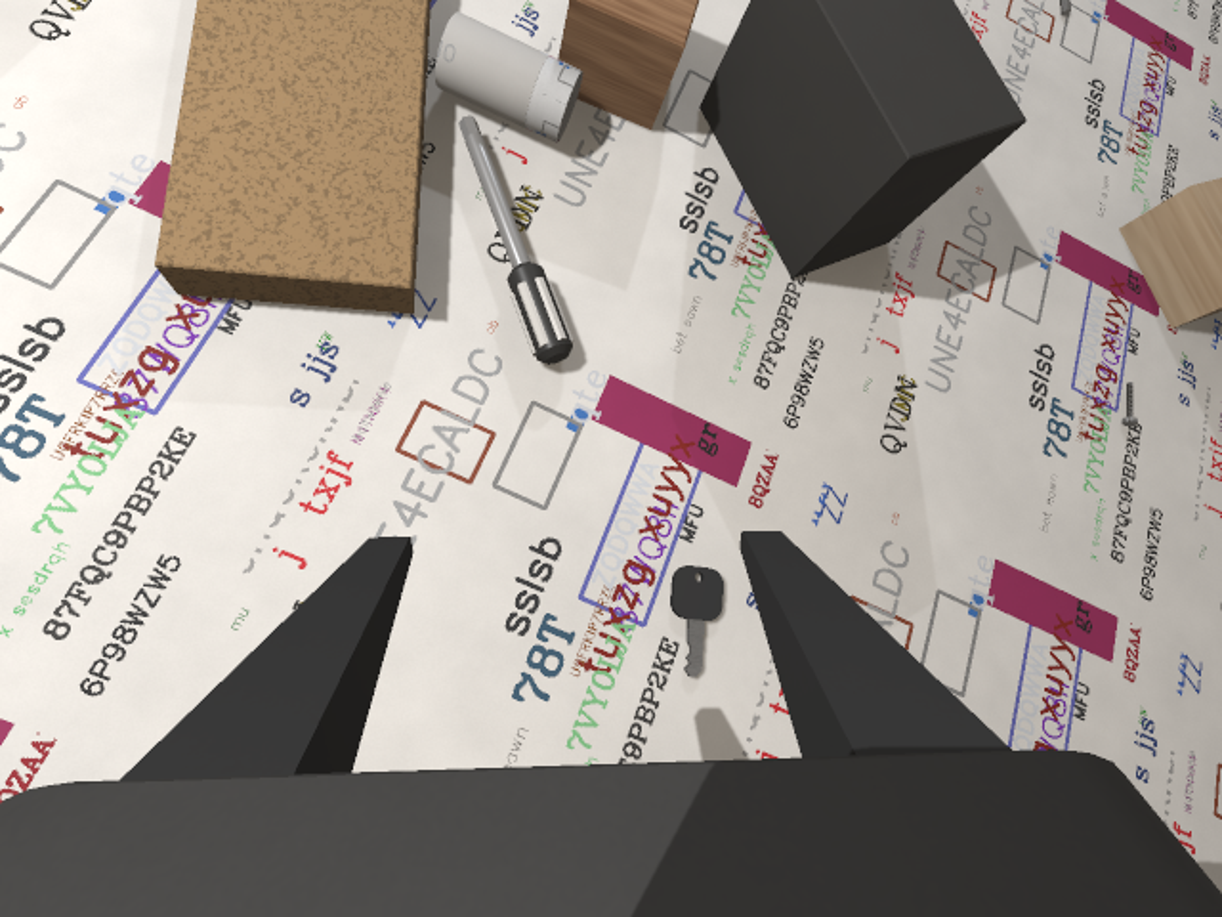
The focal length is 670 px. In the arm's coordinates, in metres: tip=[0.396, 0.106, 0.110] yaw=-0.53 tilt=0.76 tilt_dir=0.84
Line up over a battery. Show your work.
Battery: pixel (506, 77)
Where the gripper would land if it went straight down: (505, 591)
Gap right in the picture ~ -0.004 m
Gap up in the picture ~ 0.225 m
Picture right, in the arm's axes = (cos(yaw), sin(yaw)) = (cos(-0.53), sin(-0.53)) = (0.863, -0.506)
Picture up, in the arm's axes = (-sin(yaw), cos(yaw)) = (0.506, 0.863)
Move = gap right * picture right + gap up * picture up = -0.004 * (0.863, -0.506) + 0.225 * (0.506, 0.863) = (0.110, 0.196) m
Goal = tip + move = (0.396, 0.106) + (0.110, 0.196) = (0.506, 0.302) m
Length of the move = sqrt(0.110**2 + 0.196**2) = 0.225 m
Lined up before moving (within 0.02 m)? 0.225 >= 0.02, so no
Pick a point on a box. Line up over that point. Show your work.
Box: pixel (300, 153)
Where the gripper would land if it went straight down: (505, 591)
Gap right in the picture ~ -0.087 m
Gap up in the picture ~ 0.175 m
Picture right, in the arm's axes = (cos(yaw), sin(yaw)) = (cos(-0.53), sin(-0.53)) = (0.863, -0.506)
Picture up, in the arm's axes = (-sin(yaw), cos(yaw)) = (0.506, 0.863)
Move = gap right * picture right + gap up * picture up = -0.087 * (0.863, -0.506) + 0.175 * (0.506, 0.863) = (0.013, 0.195) m
Goal = tip + move = (0.396, 0.106) + (0.013, 0.195) = (0.409, 0.301) m
Length of the move = sqrt(0.013**2 + 0.195**2) = 0.195 m
Lined up before moving (within 0.02 m)? 0.195 >= 0.02, so no
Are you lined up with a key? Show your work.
Key: pixel (695, 608)
Where the gripper would land if it went straight down: (505, 591)
Gap right in the picture ~ 0.081 m
Gap up in the picture ~ -0.008 m
Picture right, in the arm's axes = (cos(yaw), sin(yaw)) = (cos(-0.53), sin(-0.53)) = (0.863, -0.506)
Picture up, in the arm's axes = (-sin(yaw), cos(yaw)) = (0.506, 0.863)
Move = gap right * picture right + gap up * picture up = 0.081 * (0.863, -0.506) + (-0.008) * (0.506, 0.863) = (0.066, -0.048) m
Goal = tip + move = (0.396, 0.106) + (0.066, -0.048) = (0.462, 0.058) m
Length of the move = sqrt(0.066**2 + (-0.048)**2) = 0.082 m
Lined up (within 0.02 m)? 0.082 >= 0.02, so no
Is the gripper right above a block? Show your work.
Block: pixel (627, 52)
Where the gripper would land if it went straight down: (505, 591)
Gap right in the picture ~ 0.049 m
Gap up in the picture ~ 0.240 m
Picture right, in the arm's axes = (cos(yaw), sin(yaw)) = (cos(-0.53), sin(-0.53)) = (0.863, -0.506)
Picture up, in the arm's axes = (-sin(yaw), cos(yaw)) = (0.506, 0.863)
Move = gap right * picture right + gap up * picture up = 0.049 * (0.863, -0.506) + 0.240 * (0.506, 0.863) = (0.164, 0.182) m
Goal = tip + move = (0.396, 0.106) + (0.164, 0.182) = (0.560, 0.288) m
Length of the move = sqrt(0.164**2 + 0.182**2) = 0.245 m
Lined up (within 0.02 m)? 0.245 >= 0.02, so no
